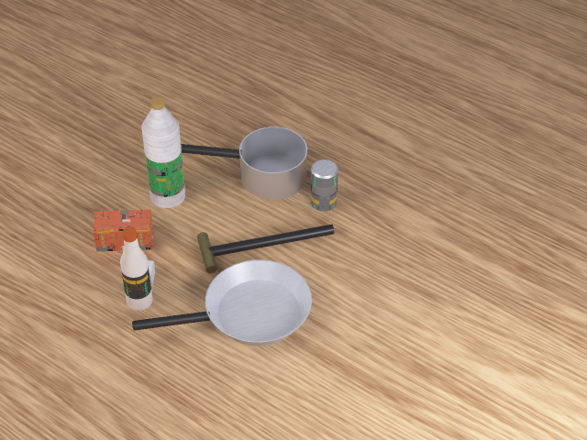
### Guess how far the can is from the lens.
Roughly 2.68m

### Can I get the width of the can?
Roughly 0.06m

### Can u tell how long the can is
Roughly 0.13m

